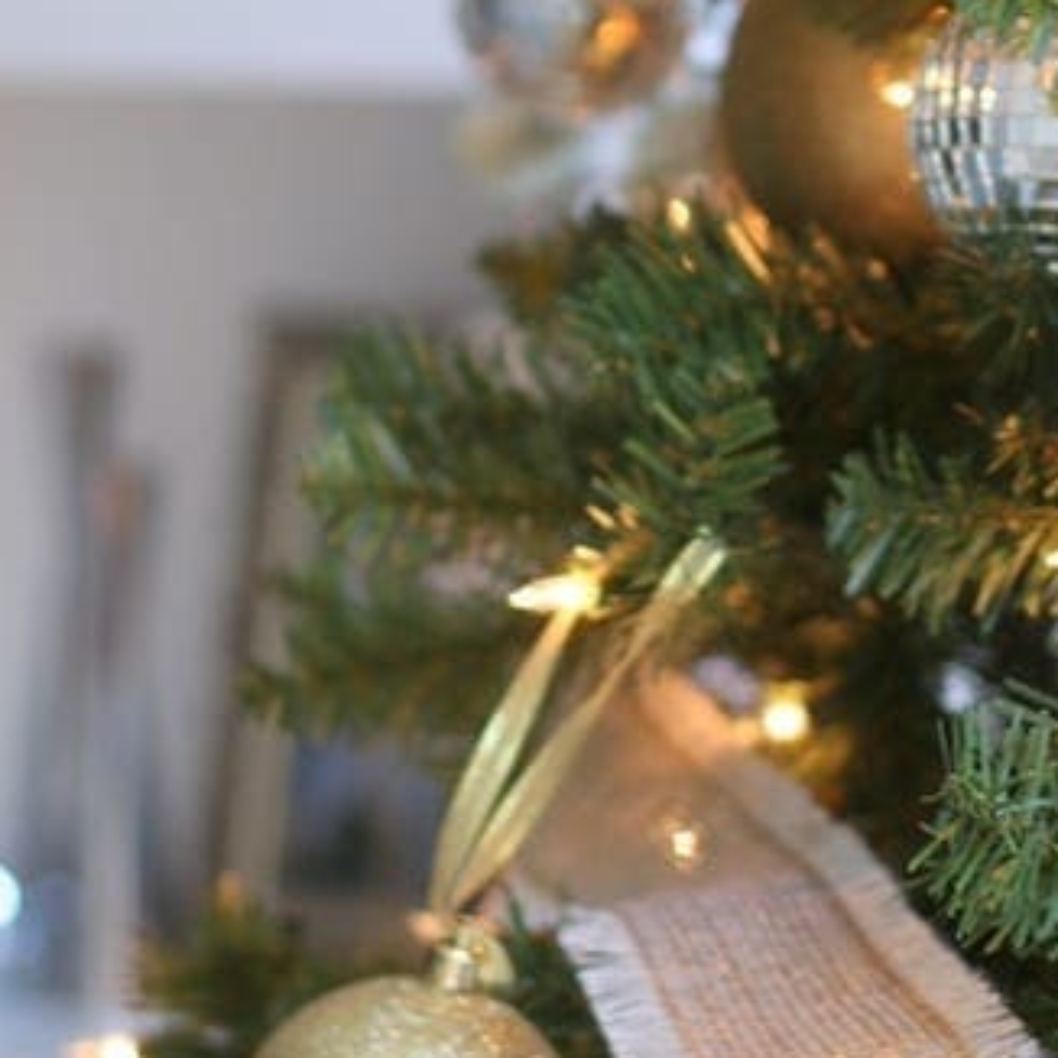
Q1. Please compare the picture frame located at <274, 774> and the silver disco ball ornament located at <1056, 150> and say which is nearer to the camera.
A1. The silver disco ball ornament

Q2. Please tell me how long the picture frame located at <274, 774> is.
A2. 237 mm

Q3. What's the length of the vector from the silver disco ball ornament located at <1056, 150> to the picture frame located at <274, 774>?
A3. 928 mm

